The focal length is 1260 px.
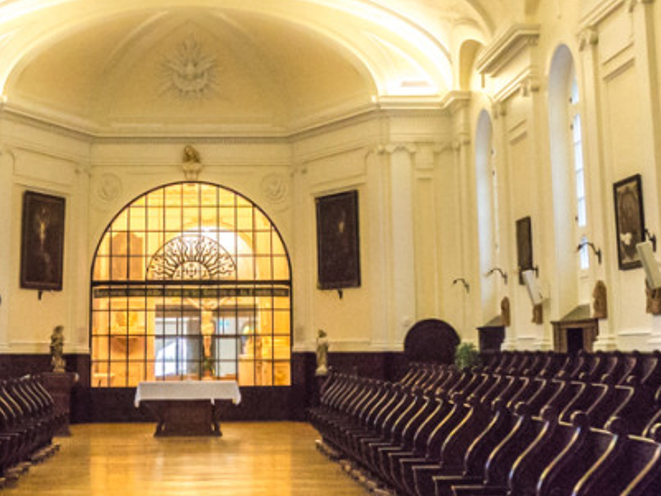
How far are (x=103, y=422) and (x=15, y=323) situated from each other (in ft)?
8.37

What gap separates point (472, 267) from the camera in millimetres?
23039

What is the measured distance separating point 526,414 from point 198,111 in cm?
1925

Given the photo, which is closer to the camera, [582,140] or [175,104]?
[582,140]

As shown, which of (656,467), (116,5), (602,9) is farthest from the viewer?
(116,5)

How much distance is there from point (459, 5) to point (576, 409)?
13770 mm

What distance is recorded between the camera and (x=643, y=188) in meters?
13.8

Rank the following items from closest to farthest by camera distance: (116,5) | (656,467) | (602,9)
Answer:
(656,467) < (602,9) < (116,5)

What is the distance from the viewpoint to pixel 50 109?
79.2 feet

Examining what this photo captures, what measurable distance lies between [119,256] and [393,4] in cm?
786

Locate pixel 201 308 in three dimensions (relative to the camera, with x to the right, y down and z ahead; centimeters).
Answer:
(-256, 121, 2524)

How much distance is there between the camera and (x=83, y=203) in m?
25.2

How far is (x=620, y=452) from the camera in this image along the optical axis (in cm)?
534

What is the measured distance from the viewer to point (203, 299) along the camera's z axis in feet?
83.1

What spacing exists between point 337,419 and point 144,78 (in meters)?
12.2

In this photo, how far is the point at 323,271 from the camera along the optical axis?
24722mm

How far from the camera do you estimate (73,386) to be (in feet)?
74.4

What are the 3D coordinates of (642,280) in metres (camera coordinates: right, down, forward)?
(3.19, 0.31, 13.79)

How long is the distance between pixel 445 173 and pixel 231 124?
4.76 m

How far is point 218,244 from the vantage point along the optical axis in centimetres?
2560

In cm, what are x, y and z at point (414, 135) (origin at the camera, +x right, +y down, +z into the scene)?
(153, -208, 2363)

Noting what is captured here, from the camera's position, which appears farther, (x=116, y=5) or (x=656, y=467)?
(x=116, y=5)
